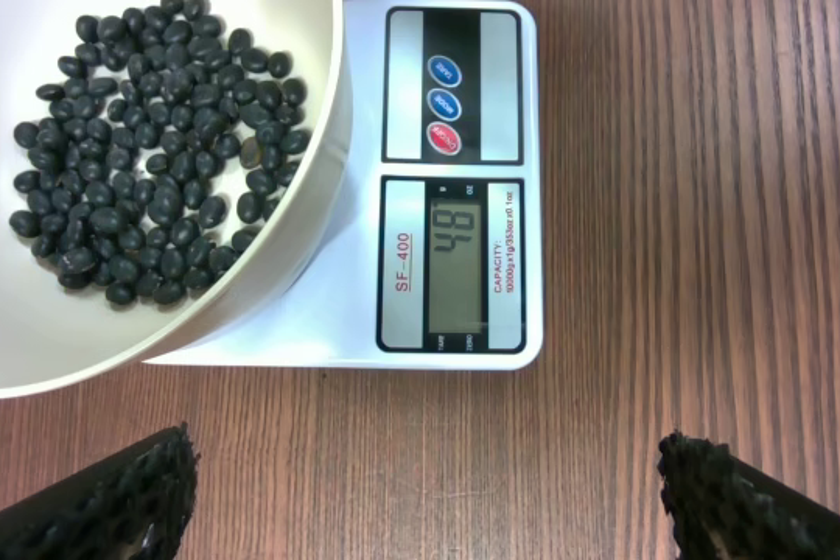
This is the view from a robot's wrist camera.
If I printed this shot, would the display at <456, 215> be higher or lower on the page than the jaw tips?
higher
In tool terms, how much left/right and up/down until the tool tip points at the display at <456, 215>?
right by 0.2 in, up by 0.4 in
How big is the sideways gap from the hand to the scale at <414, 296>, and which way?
left by 0.4 in
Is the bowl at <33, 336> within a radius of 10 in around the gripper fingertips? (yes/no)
yes
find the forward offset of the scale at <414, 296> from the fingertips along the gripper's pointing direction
roughly 3.9 in
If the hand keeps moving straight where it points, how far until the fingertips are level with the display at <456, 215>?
roughly 4.6 in
